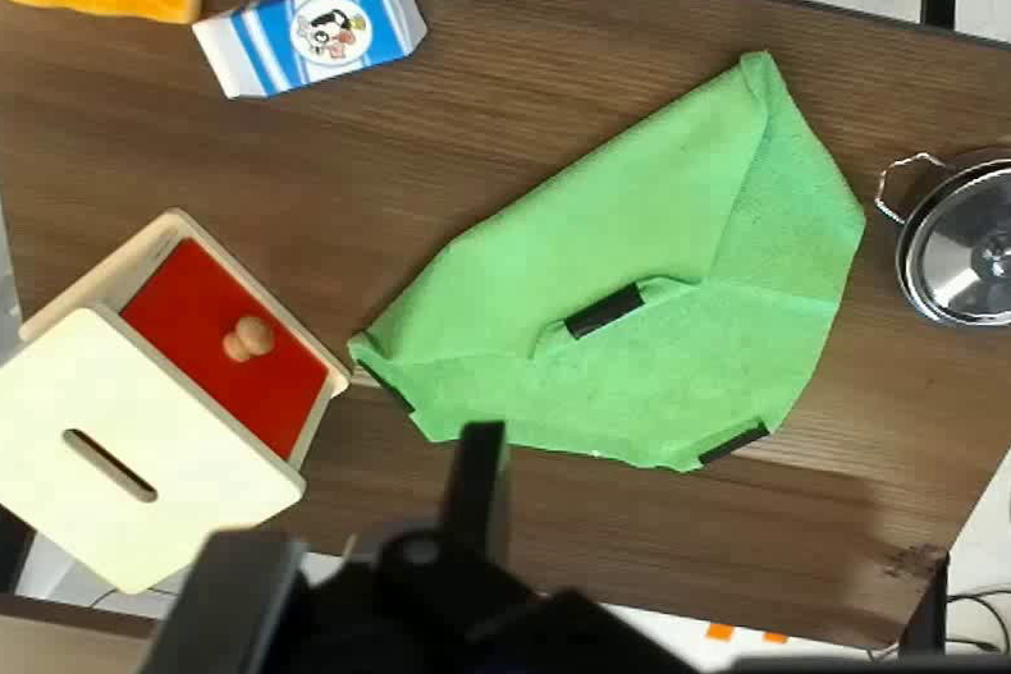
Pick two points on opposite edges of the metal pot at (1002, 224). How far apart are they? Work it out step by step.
Physical span ≈ 9.7 cm
Edges: (986, 149), (993, 325)
Span in the image = √((993 - 986)² + (325 - 149)²) = 176 px
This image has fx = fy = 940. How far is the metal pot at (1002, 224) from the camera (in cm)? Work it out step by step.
Depth = focal length × physical span / span in the image = 940 × 9.7 / 176 = 51.8 cm
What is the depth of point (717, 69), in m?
0.474
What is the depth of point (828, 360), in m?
0.578
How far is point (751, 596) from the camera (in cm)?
71.1
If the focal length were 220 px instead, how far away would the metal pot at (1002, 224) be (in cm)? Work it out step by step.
Depth = focal length × physical span / span in the image = 220 × 9.7 / 176 = 12.1 cm
